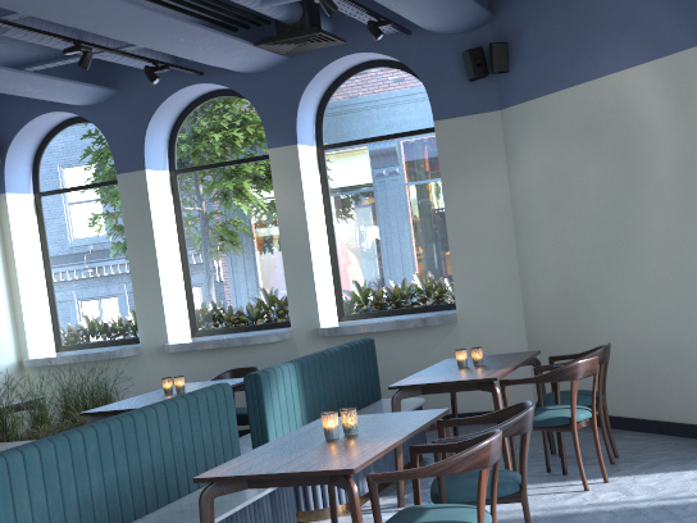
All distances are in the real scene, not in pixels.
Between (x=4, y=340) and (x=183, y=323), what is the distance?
181 centimetres

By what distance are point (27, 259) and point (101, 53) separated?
317 cm

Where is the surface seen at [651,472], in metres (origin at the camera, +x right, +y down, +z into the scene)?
(1.91, 1.32, 7.07)

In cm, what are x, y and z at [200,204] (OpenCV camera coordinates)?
(-147, -56, 1137)

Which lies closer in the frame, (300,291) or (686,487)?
(686,487)

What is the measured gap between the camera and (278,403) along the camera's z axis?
7.03 meters

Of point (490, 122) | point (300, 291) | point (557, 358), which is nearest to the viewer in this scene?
point (557, 358)

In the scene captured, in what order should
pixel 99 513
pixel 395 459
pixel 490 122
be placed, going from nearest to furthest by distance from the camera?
pixel 99 513 < pixel 395 459 < pixel 490 122

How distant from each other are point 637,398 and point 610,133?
199cm

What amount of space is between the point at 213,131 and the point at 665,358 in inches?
203

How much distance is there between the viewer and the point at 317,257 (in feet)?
34.7

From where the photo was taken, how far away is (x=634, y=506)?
6.23 m

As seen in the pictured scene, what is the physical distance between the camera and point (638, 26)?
815 cm

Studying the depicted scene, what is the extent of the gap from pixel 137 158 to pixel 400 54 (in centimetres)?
277

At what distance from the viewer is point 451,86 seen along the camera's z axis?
32.7 feet

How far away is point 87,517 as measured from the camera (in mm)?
4952

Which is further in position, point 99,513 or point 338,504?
point 338,504

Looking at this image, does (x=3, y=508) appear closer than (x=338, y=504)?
Yes

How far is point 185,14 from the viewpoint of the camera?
10.2 metres

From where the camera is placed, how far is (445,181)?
10.0m

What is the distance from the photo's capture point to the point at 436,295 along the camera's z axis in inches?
417

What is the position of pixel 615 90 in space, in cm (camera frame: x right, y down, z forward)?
(196, -125, 844)

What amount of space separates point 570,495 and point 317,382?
1.91m
